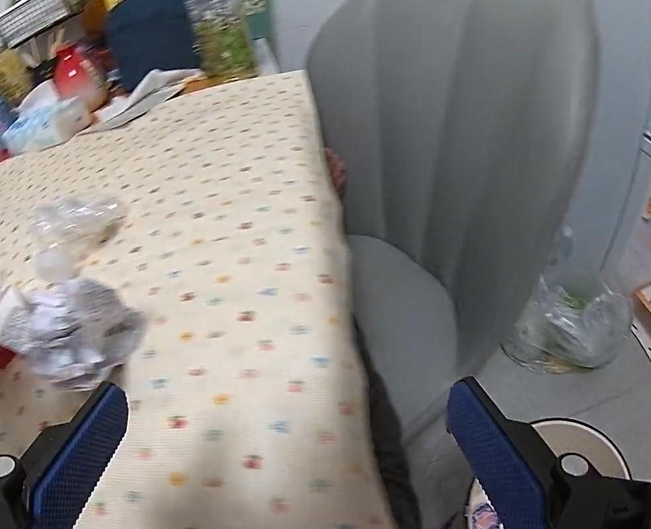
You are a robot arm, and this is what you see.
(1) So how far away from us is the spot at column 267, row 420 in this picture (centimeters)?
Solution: 18.3cm.
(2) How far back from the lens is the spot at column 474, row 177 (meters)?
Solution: 0.494m.
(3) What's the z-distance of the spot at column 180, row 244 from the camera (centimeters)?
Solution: 28.9cm.
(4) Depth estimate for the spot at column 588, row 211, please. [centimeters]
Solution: 91.7cm.
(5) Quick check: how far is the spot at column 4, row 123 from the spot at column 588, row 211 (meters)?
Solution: 1.385m.
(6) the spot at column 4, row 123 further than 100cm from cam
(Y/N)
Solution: N.
